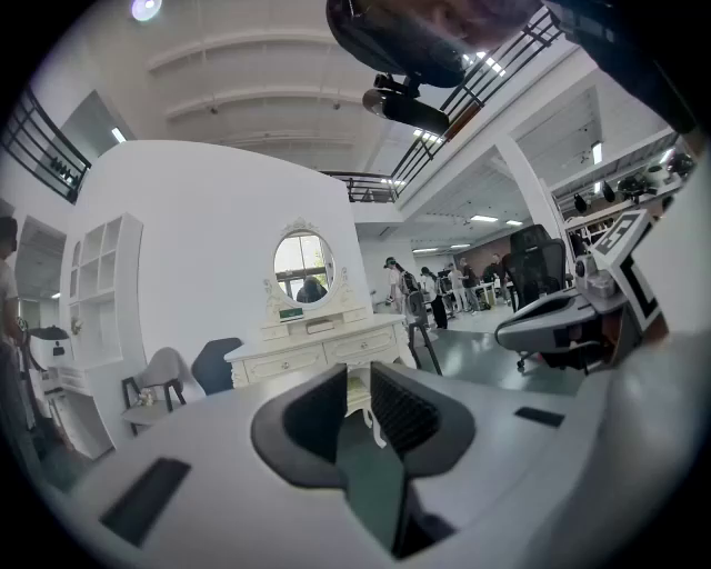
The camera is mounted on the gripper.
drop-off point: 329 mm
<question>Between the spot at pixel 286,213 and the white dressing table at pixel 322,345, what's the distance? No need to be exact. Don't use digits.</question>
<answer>Nine hundred seventy-two millimetres.</answer>
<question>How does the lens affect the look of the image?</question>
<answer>It is a wide fisheye view with curved lines and dark corners.</answer>
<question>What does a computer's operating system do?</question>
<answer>It manages the hardware and lets other programs run.</answer>
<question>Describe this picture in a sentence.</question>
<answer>A fisheye view from a gripper shows a large, bright indoor space with a white dressing table and mirror, shelves, chairs, and several people in the background.</answer>
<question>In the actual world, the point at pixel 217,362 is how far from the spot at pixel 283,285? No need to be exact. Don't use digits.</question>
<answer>Six hundred eighty-nine millimetres.</answer>
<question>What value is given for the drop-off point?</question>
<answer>329 mm</answer>
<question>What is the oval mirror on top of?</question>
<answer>The white dressing table</answer>
